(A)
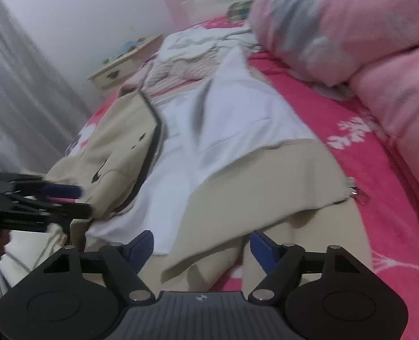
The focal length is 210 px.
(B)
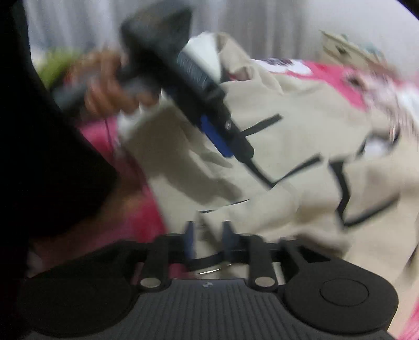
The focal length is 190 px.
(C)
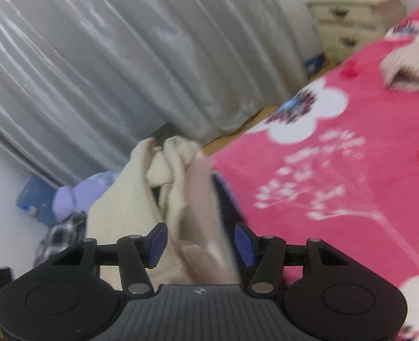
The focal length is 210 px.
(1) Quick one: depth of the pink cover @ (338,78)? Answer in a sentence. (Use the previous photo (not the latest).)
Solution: Its depth is about 48.9 centimetres.
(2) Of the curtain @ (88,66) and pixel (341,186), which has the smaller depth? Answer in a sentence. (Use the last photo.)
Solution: I'd say pixel (341,186).
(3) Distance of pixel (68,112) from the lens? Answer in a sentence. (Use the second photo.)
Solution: The depth is 15.1 centimetres.
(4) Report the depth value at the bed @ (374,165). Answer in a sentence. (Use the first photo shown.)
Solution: That's 21.1 centimetres.
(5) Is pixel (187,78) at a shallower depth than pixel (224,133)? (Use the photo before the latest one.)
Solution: yes
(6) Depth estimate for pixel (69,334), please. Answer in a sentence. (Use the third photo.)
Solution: Its depth is about 3.0 centimetres.
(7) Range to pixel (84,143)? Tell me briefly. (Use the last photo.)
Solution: 107.5 centimetres.
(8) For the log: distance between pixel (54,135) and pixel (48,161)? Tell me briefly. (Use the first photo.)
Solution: Close to 18.5 centimetres.
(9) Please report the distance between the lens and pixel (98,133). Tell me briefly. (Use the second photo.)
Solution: 32.9 centimetres, roughly.
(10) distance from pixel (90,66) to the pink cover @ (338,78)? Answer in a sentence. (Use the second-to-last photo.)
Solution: My estimate is 68.7 centimetres.
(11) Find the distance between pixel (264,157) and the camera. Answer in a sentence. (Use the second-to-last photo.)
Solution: The camera is 28.3 centimetres from pixel (264,157).
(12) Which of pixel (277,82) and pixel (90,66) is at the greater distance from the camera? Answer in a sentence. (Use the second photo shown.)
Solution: Pixel (277,82) is the farther one.
